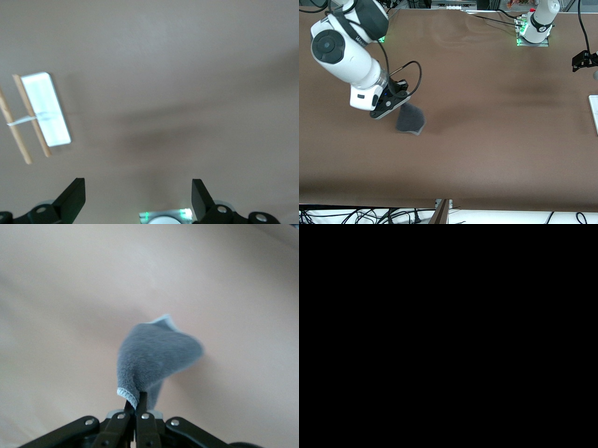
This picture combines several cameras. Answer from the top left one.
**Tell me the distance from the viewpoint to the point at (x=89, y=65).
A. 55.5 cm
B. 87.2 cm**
A

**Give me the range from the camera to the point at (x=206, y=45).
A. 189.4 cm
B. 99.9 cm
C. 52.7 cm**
C

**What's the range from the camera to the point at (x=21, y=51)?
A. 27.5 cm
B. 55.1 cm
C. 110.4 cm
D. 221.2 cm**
B

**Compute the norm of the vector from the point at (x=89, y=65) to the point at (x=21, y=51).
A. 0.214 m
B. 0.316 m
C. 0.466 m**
A

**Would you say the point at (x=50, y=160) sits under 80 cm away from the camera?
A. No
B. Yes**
B

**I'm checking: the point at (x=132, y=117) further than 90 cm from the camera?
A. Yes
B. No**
B

